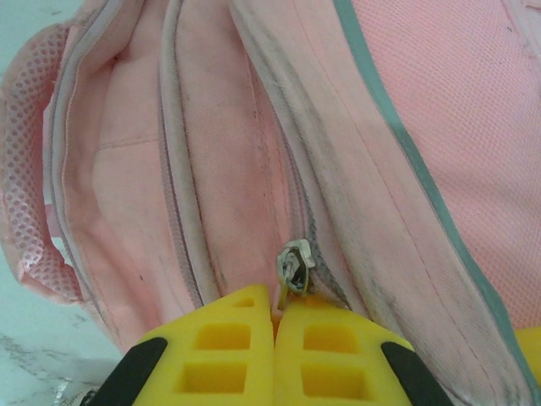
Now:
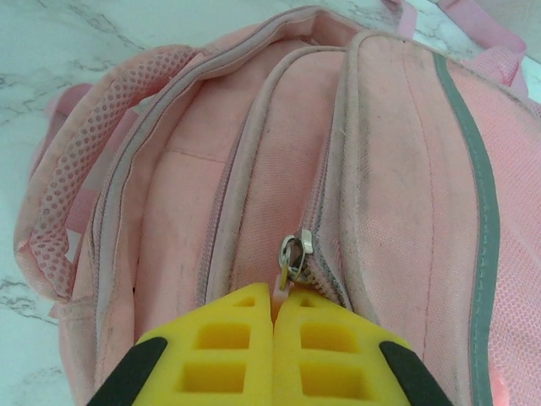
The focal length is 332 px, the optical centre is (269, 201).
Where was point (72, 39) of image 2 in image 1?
out of view
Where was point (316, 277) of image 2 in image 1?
moved
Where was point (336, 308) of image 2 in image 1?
moved
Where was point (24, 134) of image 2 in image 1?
out of view
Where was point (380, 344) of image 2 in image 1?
on the gripper
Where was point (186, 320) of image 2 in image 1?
on the gripper
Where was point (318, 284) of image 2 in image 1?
moved
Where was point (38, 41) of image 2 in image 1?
out of view
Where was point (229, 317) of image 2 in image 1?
on the gripper
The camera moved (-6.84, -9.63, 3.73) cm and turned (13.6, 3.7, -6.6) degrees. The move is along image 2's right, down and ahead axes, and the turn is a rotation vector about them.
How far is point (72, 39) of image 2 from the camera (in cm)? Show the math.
Same point in image 1: out of view, so can't triangulate
Depth ~ 20.3 cm
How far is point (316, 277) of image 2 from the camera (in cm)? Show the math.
Same point in image 1: it moved, so can't triangulate
Depth ~ 8.2 cm
